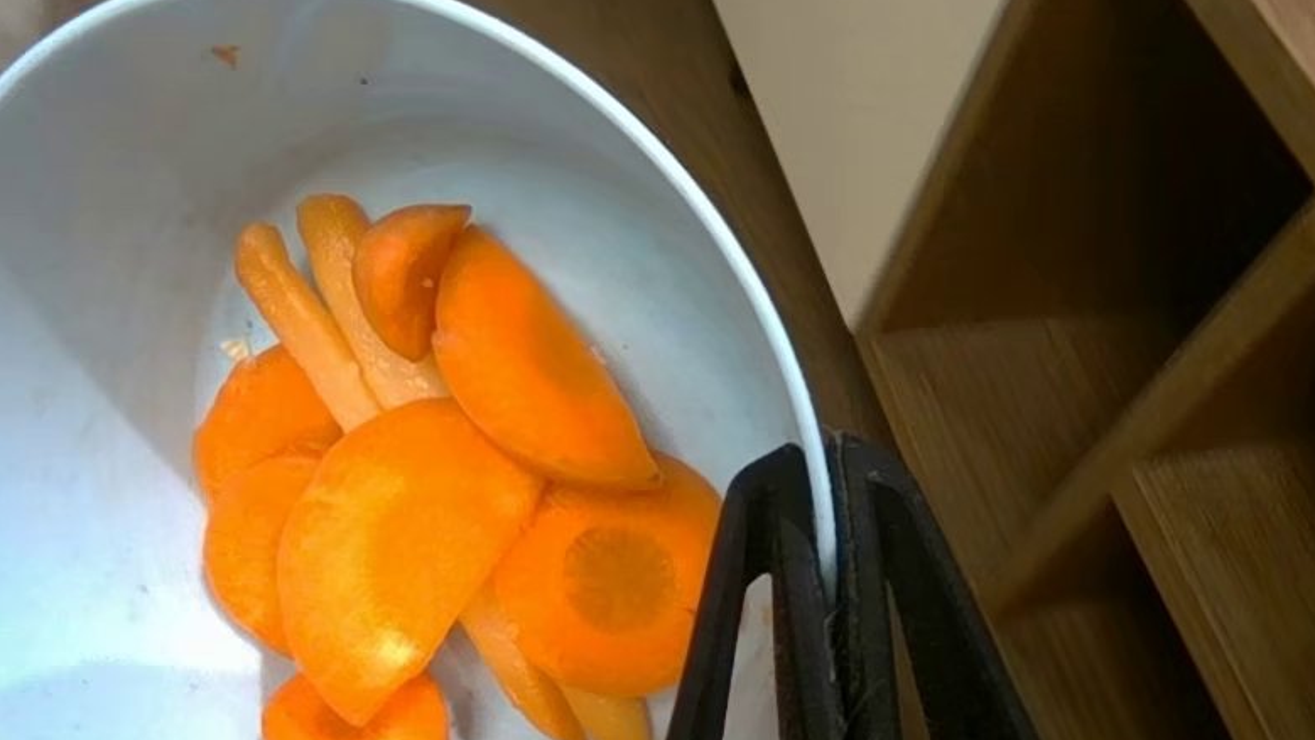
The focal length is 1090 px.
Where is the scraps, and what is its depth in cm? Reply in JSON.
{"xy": [443, 519], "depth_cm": 15.4}
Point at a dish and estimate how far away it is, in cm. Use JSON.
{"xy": [70, 465], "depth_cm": 15.8}
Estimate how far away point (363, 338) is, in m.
0.160
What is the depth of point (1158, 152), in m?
0.543
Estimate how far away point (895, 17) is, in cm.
58.0
